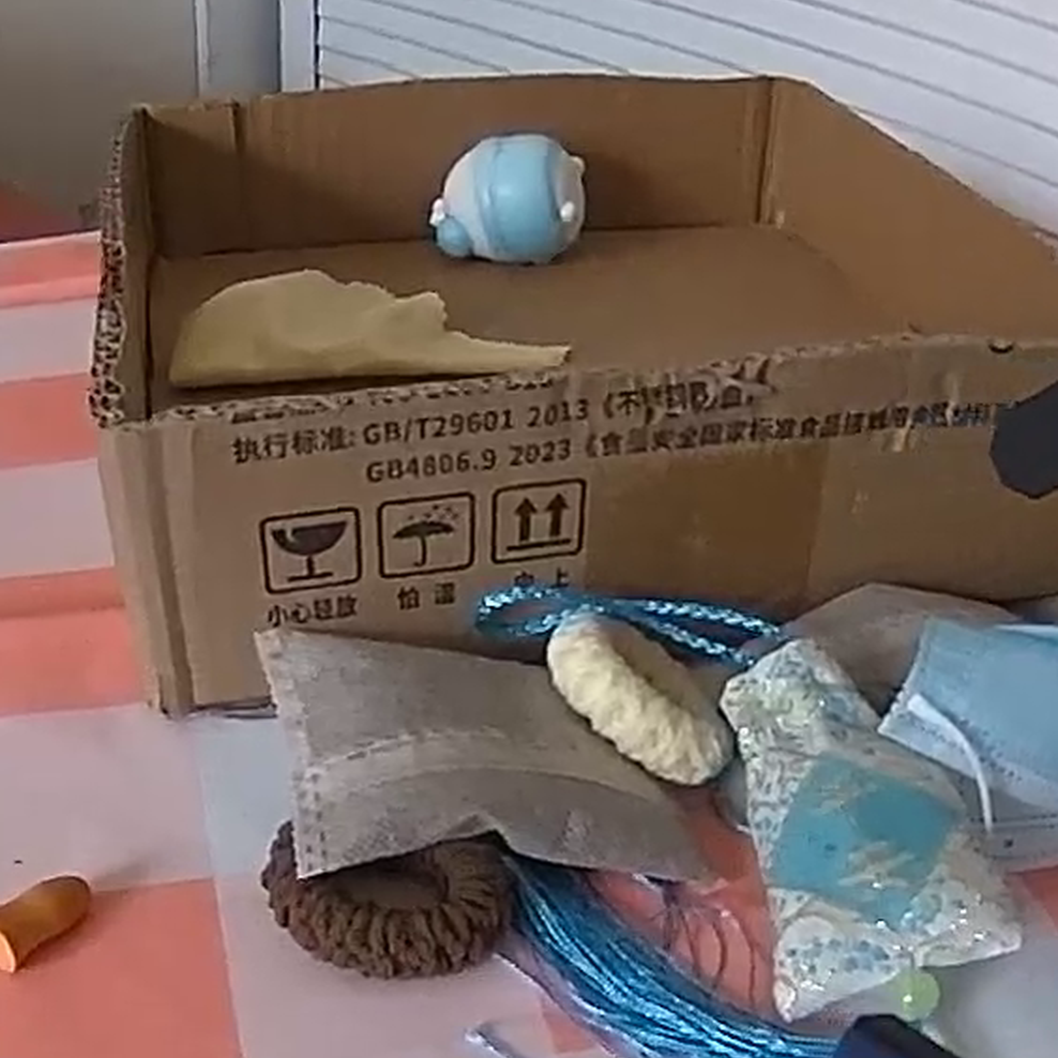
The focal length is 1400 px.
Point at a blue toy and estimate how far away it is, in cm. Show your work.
Position in the image: (516, 192)
Endpoints: (439, 198), (584, 198)
Apparent span = 584 − 439 = 145 px
Actual span ≈ 4.9 cm
Distance from the camera = focal length × actual span / apparent span = 1400 × 4.9 / 145 = 47.3 cm
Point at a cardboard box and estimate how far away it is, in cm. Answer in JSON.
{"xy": [861, 261], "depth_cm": 44.3}
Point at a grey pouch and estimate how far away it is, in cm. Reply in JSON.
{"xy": [413, 743], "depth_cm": 26.3}
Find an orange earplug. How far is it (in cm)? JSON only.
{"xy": [27, 921], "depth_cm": 25.5}
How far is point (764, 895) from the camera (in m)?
0.267
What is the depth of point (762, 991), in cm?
24.9
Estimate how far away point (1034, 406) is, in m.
0.244
